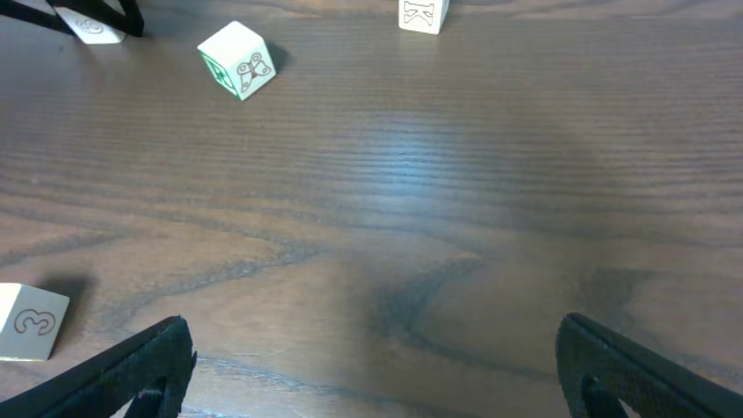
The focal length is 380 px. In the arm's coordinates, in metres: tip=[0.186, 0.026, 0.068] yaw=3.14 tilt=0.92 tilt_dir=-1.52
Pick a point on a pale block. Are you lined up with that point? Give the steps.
Pale block: at (413, 21)
Spot straight below the gripper: (381, 372)
Error right in the picture: about 0.025 m
Error up in the picture: about 0.217 m
Picture right, in the arm's axes = (cos(yaw), sin(yaw)) = (cos(3.14), sin(3.14)) = (-1.000, 0.002)
Picture up, in the arm's axes = (-sin(yaw), cos(yaw)) = (-0.002, -1.000)
Move = error right * picture right + error up * picture up = 0.025 * (-1.000, 0.002) + 0.217 * (-0.002, -1.000) = (-0.025, -0.217) m
Target = tip + move = (0.186, 0.026) + (-0.025, -0.217) = (0.161, -0.191) m
Distance to move = sqrt((-0.025)^2 + (-0.217)^2) = 0.218 m
Lined up (within 0.02 m)? 0.218 >= 0.02, so no
